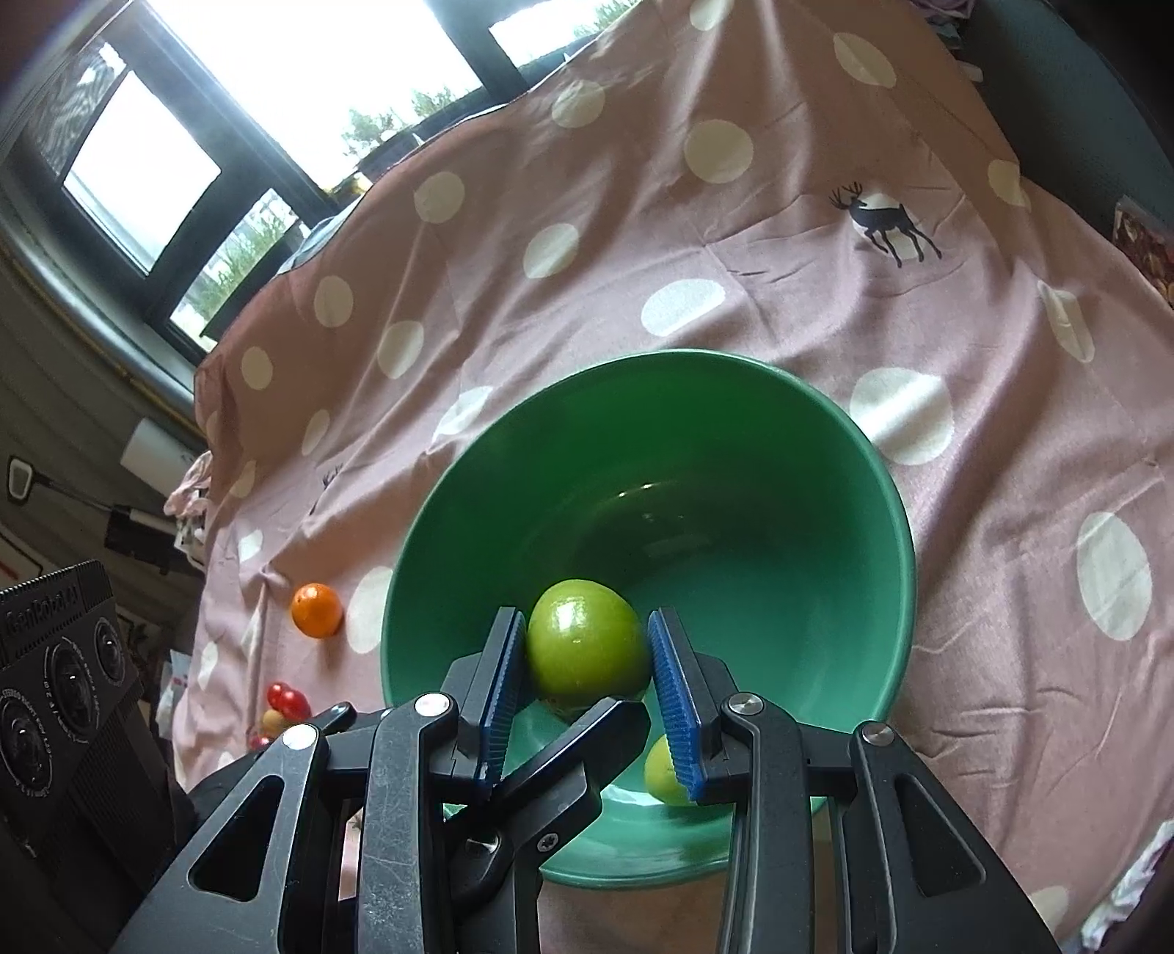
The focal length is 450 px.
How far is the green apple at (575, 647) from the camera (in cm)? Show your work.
True size ≈ 3.1 cm
Opposite edges: (529, 662), (644, 625)
Size in pixels = sqrt((644 - 529)^2 + (662 - 625)^2) = 121 px
Distance from the camera = focal length * true size / size in pixels = 450 * 3.1 / 121 = 11.5 cm
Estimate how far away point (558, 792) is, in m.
0.078
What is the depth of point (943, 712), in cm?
12.7
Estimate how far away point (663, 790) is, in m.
0.145
